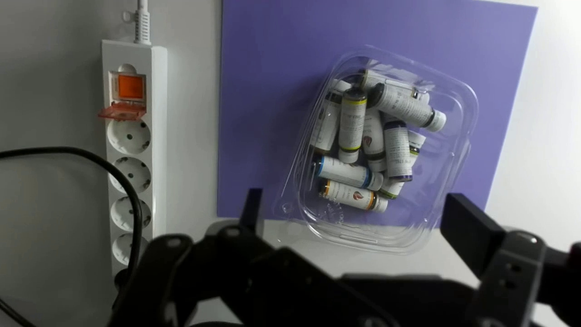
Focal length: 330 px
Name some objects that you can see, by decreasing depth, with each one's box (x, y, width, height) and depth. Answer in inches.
1. clear plastic container: [273, 46, 205, 208], 16.4 in
2. small labeled bottle: [319, 180, 69, 33], 14.7 in
3. small labeled bottle: [379, 130, 47, 69], 14.7 in
4. small labeled bottle: [315, 156, 69, 35], 14.3 in
5. small labeled bottle: [362, 108, 25, 64], 13.9 in
6. small labeled bottle: [310, 79, 41, 76], 13.7 in
7. purple paper sheet: [217, 0, 320, 218], 13.6 in
8. small labeled bottle: [383, 114, 30, 68], 13.6 in
9. small labeled bottle: [359, 69, 71, 35], 13.2 in
10. small labeled bottle: [369, 83, 77, 49], 12.6 in
11. small labeled bottle: [339, 88, 28, 76], 12.5 in
12. white power strip: [102, 40, 65, 236], 12.1 in

